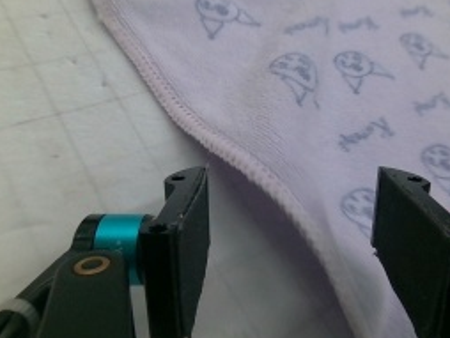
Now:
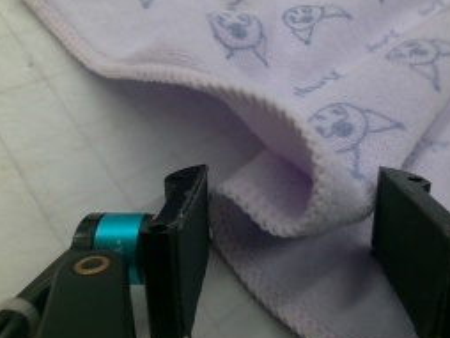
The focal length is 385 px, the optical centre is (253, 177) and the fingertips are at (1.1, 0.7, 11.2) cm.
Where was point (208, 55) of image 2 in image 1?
[265, 90]
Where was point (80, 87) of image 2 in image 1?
[149, 110]
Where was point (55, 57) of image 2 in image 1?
[127, 78]
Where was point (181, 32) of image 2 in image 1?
[242, 66]
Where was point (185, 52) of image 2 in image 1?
[245, 85]
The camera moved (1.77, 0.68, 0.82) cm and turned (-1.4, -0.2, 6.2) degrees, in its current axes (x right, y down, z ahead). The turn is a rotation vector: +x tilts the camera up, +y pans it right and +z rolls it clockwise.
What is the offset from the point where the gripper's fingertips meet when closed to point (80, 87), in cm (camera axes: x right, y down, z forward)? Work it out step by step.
In image 1: (149, 110)
Lens distortion: small
With the camera's turn undone = (149, 110) rotated by (1.4, 0.2, -6.2) degrees = (143, 112)
Shift in x = 143 - 80 = 63 px
Pixels from centre = 143 - 253 = -110 px
Depth = (focal length · move right - pixels from centre · move ahead) / shift = (385 · 1.77 - (-110) · 0.82) / 63 = (681.45 - (-90.2)) / 63 = 771.65 / 63 = 12.2 cm
Right of the camera = (x - centre x) · depth / focal length = (80 - 253) · 12.2 / 385 = -5.5 cm
Down from the camera = (y - centre y) · depth / focal length = (87 - 177) · 12.2 / 385 = -2.9 cm
From the fingertips = (right, down, depth) - fingertips = (-5.5, -2.9, 12.2) - (1.1, 0.7, 11.2) = (-6.6, -3.6, 1.0) cm
Is that point where the fingertips would close? no
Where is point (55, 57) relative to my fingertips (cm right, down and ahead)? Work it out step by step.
In image 1: (127, 78)
Lens distortion: small
With the camera's turn undone = (127, 78) rotated by (1.4, 0.2, -6.2) degrees = (117, 82)
Shift in x = 117 - 55 = 62 px
Pixels from centre = 117 - 253 = -136 px
Depth = (focal length · move right - pixels from centre · move ahead) / shift = (385 · 1.77 - (-136) · 0.82) / 62 = (681.45 - (-111.52)) / 62 = 792.97 / 62 = 12.8 cm
Right of the camera = (x - centre x) · depth / focal length = (55 - 253) · 12.8 / 385 = -6.6 cm
Down from the camera = (y - centre y) · depth / focal length = (57 - 177) · 12.8 / 385 = -4.0 cm
From the fingertips = (right, down, depth) - fingertips = (-6.6, -4.0, 12.8) - (1.1, 0.7, 11.2) = (-7.7, -4.7, 1.6) cm
Is that point where the fingertips would close? no
